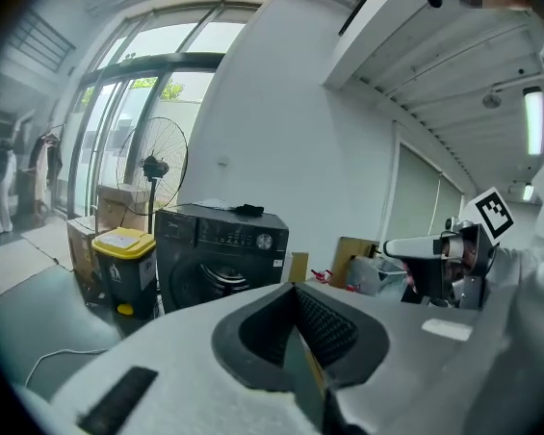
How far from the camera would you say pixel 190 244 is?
59.0cm

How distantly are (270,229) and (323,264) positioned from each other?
120.1cm

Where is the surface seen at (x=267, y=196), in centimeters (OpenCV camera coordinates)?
(-4.7, -19.8, 138.5)

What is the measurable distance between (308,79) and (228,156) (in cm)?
127.9

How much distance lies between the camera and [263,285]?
0.656 meters

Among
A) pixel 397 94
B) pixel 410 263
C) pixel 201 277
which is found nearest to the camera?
pixel 410 263

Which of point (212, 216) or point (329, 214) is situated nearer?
point (212, 216)

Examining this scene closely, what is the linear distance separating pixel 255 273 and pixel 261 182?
0.930 metres

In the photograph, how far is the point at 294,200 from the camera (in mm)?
1413

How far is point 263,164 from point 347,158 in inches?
36.27

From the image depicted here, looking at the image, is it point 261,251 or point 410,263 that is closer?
point 410,263

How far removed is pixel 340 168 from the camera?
141.3 centimetres

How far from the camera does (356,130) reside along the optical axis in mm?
1371

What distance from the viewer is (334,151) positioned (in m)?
1.380

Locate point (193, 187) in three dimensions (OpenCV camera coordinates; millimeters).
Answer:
(-757, -283, 1309)

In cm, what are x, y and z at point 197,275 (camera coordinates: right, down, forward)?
(-34.3, 26.6, 61.9)

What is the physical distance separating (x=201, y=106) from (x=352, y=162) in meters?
1.724

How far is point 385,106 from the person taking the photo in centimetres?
128.4

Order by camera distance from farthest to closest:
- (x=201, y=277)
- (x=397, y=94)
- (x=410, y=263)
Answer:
(x=397, y=94), (x=201, y=277), (x=410, y=263)

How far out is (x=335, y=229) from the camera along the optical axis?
1.504 metres

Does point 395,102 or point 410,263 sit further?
point 395,102

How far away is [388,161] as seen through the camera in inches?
57.94

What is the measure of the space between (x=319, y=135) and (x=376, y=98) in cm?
108.7
